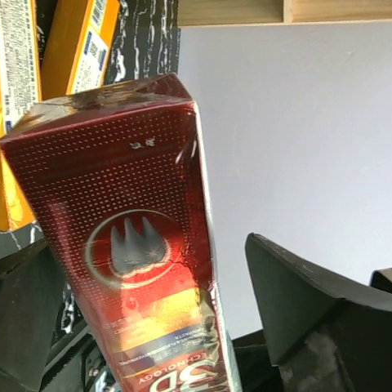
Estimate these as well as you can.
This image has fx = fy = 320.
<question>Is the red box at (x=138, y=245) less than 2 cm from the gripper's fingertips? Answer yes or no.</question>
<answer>no</answer>
